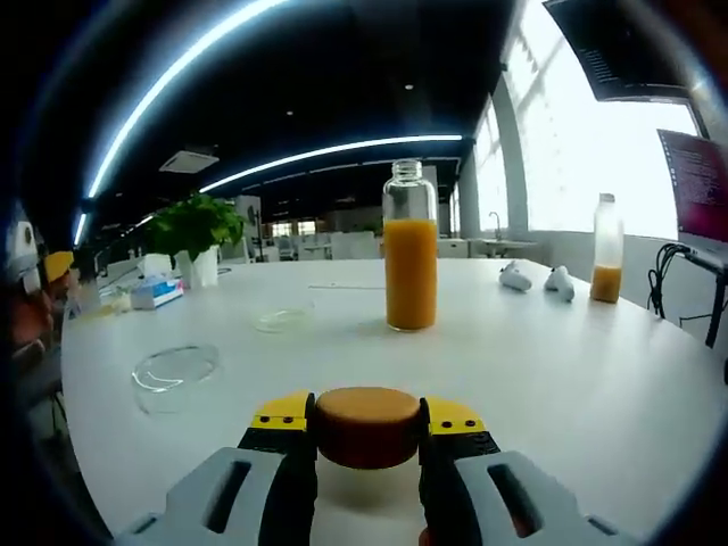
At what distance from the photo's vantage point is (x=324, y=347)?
0.842ft

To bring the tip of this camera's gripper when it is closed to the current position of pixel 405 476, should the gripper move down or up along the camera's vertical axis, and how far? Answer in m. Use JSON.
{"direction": "down", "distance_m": 0.046}

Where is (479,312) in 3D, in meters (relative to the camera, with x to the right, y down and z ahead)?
(0.159, 0.047, 0.342)

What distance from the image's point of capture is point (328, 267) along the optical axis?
37.20 inches

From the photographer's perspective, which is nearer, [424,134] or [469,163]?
[424,134]

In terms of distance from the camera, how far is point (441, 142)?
13.060 feet

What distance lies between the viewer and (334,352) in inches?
9.71

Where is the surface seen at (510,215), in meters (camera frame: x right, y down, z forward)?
(1.409, -0.687, 2.167)

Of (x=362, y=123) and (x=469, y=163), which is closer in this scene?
(x=362, y=123)

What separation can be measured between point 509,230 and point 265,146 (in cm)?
394.4

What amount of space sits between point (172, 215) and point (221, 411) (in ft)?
2.112

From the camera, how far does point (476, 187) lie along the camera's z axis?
383.4 centimetres

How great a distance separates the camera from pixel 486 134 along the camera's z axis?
2782 mm

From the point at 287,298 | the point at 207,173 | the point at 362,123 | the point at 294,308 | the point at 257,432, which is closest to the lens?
the point at 257,432

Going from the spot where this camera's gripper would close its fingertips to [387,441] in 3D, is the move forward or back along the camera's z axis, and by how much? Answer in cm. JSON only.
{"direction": "back", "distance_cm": 5.3}

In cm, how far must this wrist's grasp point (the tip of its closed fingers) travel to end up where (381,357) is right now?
10.5

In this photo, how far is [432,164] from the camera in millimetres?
4984

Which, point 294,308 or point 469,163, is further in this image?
point 469,163

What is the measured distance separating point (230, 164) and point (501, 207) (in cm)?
473.4

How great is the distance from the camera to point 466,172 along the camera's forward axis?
4383 mm

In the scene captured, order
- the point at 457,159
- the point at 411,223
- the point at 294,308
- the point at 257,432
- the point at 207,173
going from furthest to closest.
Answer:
1. the point at 457,159
2. the point at 207,173
3. the point at 294,308
4. the point at 411,223
5. the point at 257,432

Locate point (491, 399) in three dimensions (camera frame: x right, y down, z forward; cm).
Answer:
(8.7, 8.8, 14.8)

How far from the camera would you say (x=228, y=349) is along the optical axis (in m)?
0.242

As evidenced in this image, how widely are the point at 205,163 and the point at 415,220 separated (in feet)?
14.799

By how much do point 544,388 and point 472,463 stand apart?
0.477ft

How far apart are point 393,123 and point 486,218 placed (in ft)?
6.851

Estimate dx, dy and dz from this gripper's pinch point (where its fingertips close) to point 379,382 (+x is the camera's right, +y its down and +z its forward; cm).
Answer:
(-0.8, 2.9, 6.0)
